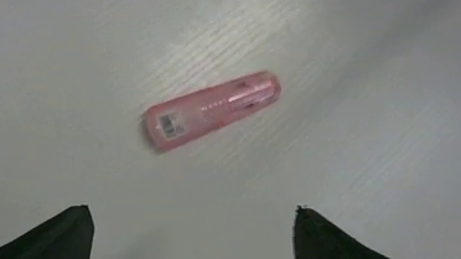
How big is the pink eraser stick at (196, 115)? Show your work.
Actual size ≈ 8.6 cm
Opposite edges: (147, 132), (280, 87)
Size in pixels = √((280 - 147)² + (132 - 87)²) = 140 px
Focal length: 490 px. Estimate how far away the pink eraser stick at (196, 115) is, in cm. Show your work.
Distance from the camera = focal length × actual size / size in pixels = 490 × 8.6 / 140 = 30.1 cm
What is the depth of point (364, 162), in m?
0.318
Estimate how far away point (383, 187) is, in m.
0.321
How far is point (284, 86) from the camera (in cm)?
30.5
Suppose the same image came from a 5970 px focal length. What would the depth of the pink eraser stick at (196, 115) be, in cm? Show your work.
Distance from the camera = focal length × actual size / size in pixels = 5970 × 8.6 / 140 = 366.7 cm
